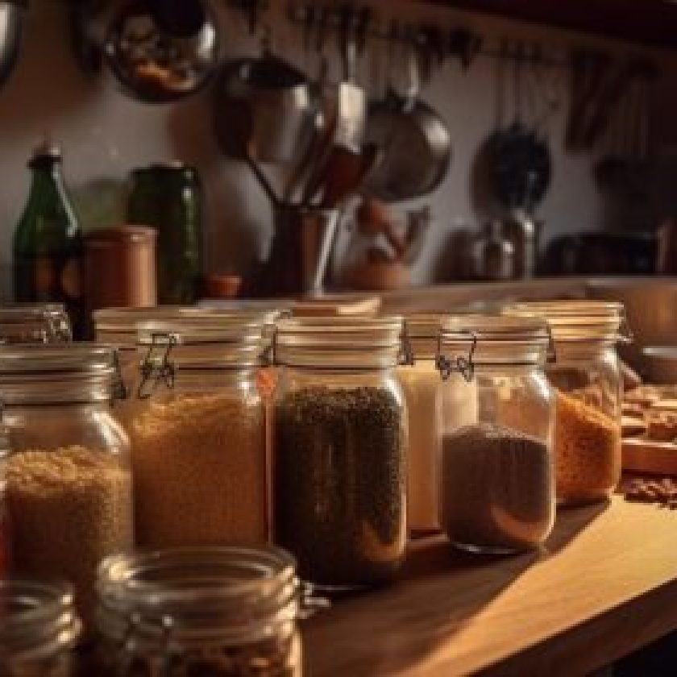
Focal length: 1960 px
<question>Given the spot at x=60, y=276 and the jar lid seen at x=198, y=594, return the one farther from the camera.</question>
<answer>spot at x=60, y=276</answer>
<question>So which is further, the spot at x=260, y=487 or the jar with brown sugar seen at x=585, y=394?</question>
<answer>jar with brown sugar seen at x=585, y=394</answer>
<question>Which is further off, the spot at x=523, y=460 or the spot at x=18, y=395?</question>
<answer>spot at x=523, y=460</answer>
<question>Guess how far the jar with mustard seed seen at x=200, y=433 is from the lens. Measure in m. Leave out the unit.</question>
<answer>1.35</answer>
